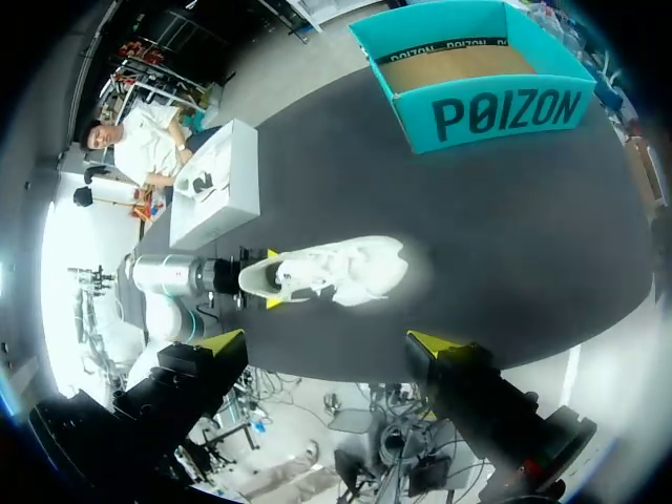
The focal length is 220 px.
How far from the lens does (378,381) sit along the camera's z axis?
0.356 metres

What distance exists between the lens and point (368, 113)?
15.82 inches

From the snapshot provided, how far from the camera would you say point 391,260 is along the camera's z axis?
308mm

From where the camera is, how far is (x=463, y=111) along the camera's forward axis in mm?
223

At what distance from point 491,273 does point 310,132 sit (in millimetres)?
481

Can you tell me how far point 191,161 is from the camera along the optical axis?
0.616 meters

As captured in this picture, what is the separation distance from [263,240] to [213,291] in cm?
18.3

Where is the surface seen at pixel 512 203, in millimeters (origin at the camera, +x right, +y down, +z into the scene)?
(300, -84, 262)

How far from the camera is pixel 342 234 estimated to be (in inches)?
16.26

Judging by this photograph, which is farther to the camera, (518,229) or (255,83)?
(255,83)

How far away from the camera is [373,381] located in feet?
1.186

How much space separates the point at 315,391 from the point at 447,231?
1.386 metres

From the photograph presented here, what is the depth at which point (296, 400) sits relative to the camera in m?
1.353

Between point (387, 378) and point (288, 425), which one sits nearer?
point (387, 378)

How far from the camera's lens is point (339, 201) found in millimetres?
421

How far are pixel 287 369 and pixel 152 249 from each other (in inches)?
45.55

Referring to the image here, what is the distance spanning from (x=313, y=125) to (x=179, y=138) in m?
1.084

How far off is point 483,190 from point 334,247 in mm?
267

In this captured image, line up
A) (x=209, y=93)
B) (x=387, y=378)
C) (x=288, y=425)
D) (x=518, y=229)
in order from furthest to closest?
1. (x=209, y=93)
2. (x=288, y=425)
3. (x=387, y=378)
4. (x=518, y=229)

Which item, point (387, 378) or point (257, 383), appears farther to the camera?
point (257, 383)

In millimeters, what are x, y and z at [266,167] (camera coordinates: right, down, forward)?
(-165, -228, 536)

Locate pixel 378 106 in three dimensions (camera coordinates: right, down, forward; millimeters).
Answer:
(106, -316, 390)

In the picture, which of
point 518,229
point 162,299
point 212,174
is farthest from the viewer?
point 212,174
